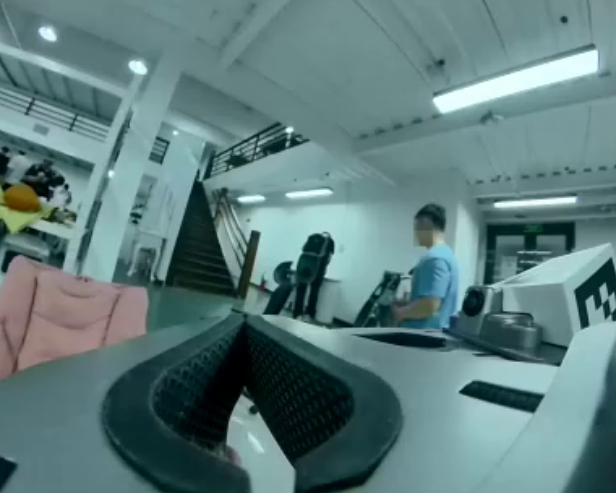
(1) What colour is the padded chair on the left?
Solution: Pink
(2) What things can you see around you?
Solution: I can see a padded chair, a staircase with railings, a person standing, a black backpack, a white box and ceiling lights.
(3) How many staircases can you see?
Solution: I can see one staircase.
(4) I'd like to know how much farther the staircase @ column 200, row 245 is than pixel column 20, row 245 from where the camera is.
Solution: 329 cm
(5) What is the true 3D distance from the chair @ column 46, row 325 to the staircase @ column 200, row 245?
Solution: 357 cm
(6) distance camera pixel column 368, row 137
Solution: 294 cm
